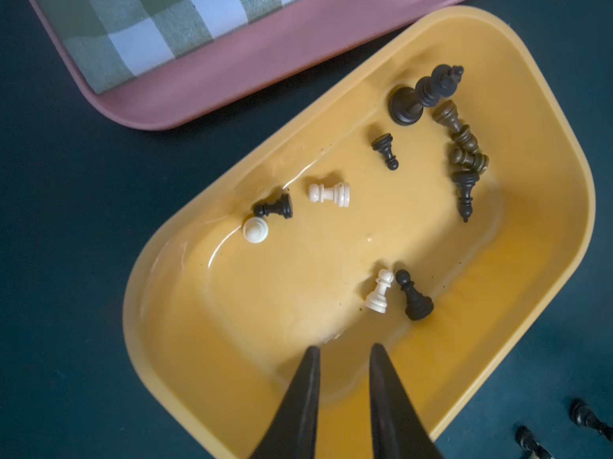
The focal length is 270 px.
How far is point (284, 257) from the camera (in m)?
0.179
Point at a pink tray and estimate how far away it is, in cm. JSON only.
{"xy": [346, 15], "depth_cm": 17.3}
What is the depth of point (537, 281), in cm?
16.5
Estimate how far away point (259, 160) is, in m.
0.115
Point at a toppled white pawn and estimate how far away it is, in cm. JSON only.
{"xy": [320, 193], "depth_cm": 17.6}
